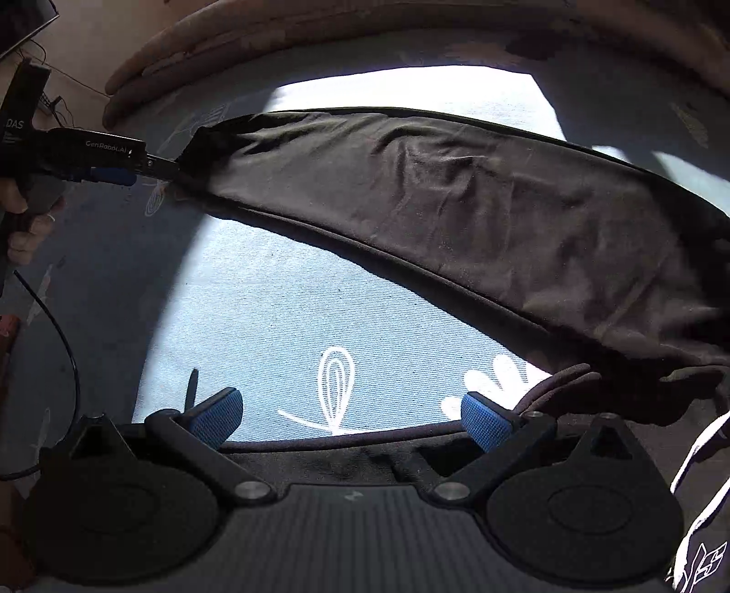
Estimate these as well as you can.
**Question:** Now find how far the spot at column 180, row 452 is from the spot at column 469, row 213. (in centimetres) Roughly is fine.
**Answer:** 29 cm

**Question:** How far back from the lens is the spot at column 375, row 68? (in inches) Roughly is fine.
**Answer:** 19 in

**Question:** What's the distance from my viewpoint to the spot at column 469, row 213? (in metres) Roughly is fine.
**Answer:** 0.29 m

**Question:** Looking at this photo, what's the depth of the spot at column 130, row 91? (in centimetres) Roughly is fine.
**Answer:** 75 cm

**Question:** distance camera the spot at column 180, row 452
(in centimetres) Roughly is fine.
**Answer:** 7 cm

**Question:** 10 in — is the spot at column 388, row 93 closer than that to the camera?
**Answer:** No

